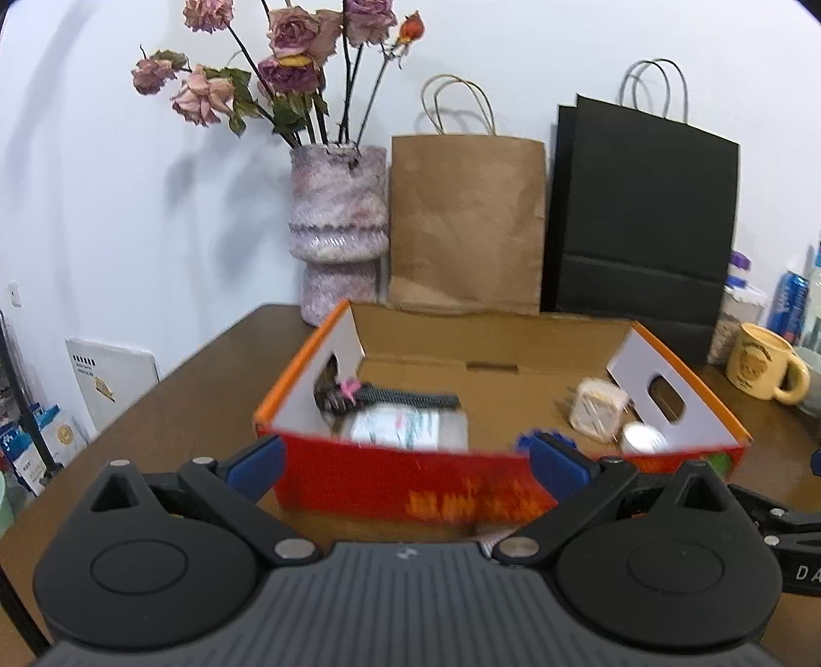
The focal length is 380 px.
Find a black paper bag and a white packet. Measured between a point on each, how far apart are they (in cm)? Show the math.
Black paper bag: at (642, 224), depth ~ 38.5 cm
White packet: at (405, 426), depth ~ 24.8 cm
Gap across the image ~ 34.6 cm
Depth gap = 38.5 - 24.8 = 13.7 cm
Total distance = sqrt(gap across the image**2 + depth gap**2) = sqrt(34.6**2 + 13.7**2) = 37.2 cm
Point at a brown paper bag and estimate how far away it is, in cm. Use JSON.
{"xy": [465, 224], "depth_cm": 46.8}
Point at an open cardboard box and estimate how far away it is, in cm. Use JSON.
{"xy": [410, 483], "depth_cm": 20.2}
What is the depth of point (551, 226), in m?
0.467
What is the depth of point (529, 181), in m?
0.441
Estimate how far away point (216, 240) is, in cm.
60.1
